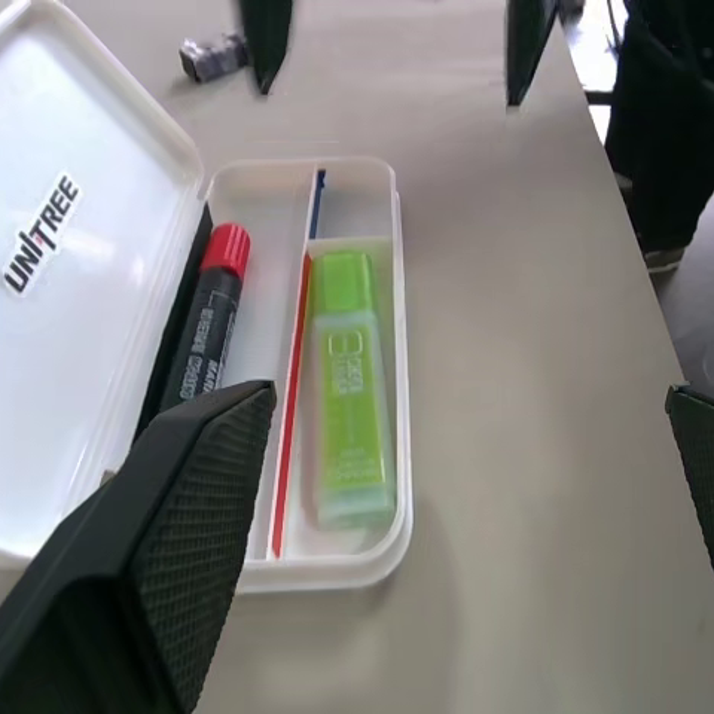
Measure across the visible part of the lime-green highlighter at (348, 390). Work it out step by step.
Actual size ≈ 2.3 cm
Opposite edges: (317, 391), (384, 389)
Size in the image = sqrt((384 - 317)^2 + (391 - 389)^2) = 67 px
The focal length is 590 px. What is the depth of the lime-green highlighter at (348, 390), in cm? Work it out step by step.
Distance from the camera = focal length * actual size / size in the image = 590 * 2.3 / 67 = 20.3 cm
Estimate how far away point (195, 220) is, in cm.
24.0
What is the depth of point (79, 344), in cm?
17.4
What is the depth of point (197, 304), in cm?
21.1
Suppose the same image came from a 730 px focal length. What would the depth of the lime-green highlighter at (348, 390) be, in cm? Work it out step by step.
Distance from the camera = focal length * actual size / size in the image = 730 * 2.3 / 67 = 25.1 cm
